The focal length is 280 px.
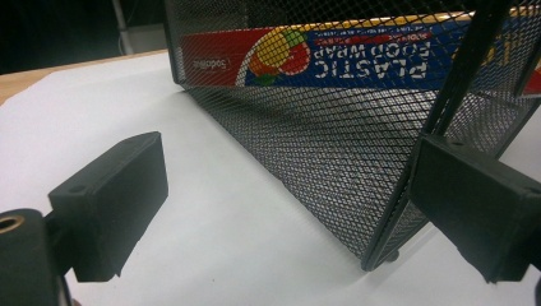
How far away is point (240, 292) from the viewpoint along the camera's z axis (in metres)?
0.16

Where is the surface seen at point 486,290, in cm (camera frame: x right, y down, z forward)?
(13.1, 8.3, 16.7)

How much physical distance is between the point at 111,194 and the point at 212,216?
5.49 inches

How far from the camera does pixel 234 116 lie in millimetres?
272

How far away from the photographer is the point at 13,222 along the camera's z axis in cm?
6.0

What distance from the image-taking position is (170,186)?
22.4cm

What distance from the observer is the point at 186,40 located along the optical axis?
0.30 meters

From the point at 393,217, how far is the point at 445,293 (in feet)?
0.24

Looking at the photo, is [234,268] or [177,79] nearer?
[234,268]

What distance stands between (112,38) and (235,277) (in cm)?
187.6

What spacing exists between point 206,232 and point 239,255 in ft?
0.10

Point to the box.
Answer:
(319, 58)

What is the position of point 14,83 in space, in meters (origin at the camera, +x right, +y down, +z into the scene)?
(-0.338, -0.092, 0.363)

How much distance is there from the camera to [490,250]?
6.6 centimetres

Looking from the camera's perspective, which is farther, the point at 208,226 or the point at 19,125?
the point at 19,125

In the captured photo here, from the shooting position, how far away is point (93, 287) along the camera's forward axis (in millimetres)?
157

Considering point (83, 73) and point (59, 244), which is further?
point (83, 73)

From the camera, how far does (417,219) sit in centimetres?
17.3
